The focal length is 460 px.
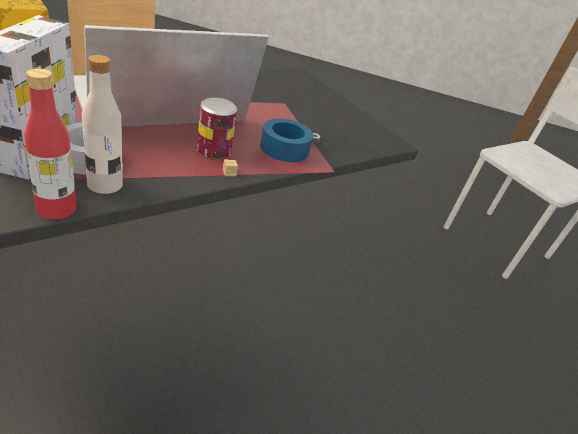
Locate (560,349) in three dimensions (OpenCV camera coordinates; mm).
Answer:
(1110, 539, 1887)

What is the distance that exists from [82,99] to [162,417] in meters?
0.904

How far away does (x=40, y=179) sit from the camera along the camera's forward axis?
2.280 ft

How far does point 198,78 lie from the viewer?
0.984 meters

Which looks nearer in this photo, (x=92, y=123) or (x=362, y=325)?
(x=92, y=123)

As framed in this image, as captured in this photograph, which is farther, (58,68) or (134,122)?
(134,122)

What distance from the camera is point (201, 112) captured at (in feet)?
3.034

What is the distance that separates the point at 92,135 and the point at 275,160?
400 millimetres

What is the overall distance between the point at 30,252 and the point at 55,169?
48.04 inches

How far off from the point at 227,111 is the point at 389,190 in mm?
1820

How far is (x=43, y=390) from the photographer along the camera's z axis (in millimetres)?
1333

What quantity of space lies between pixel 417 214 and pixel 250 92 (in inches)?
63.61

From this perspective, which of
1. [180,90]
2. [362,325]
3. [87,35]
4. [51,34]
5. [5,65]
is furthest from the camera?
[362,325]

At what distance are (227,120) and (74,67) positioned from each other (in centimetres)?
187.0

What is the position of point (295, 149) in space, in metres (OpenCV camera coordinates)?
(0.013, -0.148, 1.010)

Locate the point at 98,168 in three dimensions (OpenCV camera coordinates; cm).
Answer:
(-32.3, -8.2, 78.3)

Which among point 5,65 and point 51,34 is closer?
point 5,65

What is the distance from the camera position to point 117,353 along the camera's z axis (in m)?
1.472

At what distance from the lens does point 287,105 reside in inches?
49.81

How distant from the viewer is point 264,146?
3.384 feet

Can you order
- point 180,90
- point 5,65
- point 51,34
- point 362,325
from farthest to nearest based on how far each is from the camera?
point 362,325 → point 180,90 → point 51,34 → point 5,65

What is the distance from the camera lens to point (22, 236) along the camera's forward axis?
0.715 m

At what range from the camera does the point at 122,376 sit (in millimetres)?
1414
